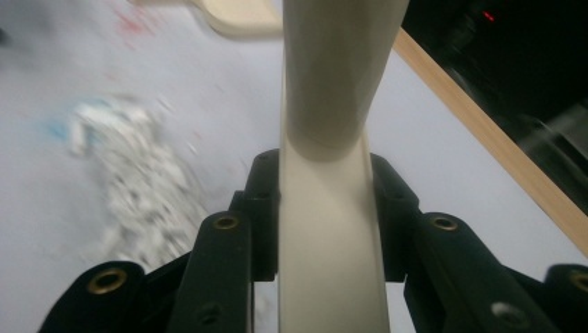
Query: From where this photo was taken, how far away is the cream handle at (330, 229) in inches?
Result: Approximately 3.2 in.
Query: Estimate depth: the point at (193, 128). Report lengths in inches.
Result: Maybe 10.3 in.
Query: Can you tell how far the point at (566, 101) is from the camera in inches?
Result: I'd say 49.8 in.
